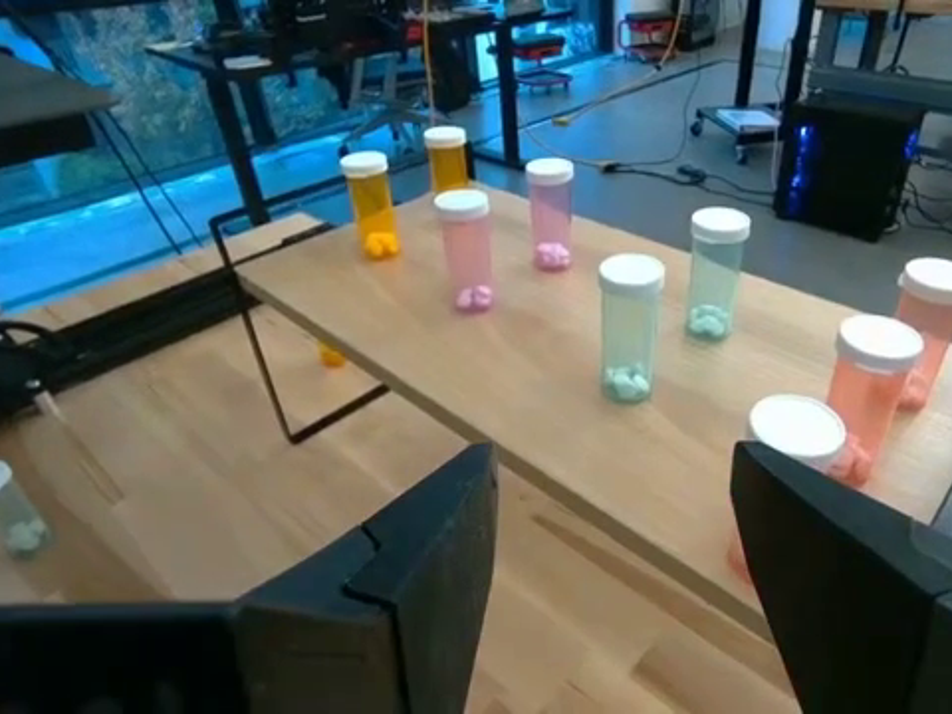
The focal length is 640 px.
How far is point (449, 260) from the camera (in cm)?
34.0
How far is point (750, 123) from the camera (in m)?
3.400
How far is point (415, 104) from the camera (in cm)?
359.8
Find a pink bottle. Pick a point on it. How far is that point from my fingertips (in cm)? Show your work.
Where the fingertips would meet: pixel (627, 466), depth ≈ 10.9 cm
Pink bottle: pixel (461, 205), depth ≈ 31.9 cm
Forward = object depth - fingertip depth = 31.9 - 10.9 = 21.0 cm
Right of the fingertips ≈ -6.2 cm
Down from the fingertips ≈ -9.4 cm
Total distance = sqrt(forward^2 + right^2 + down^2) = sqrt(21.0^2 + (-6.2)^2 + (-9.4)^2) = 23.8 cm
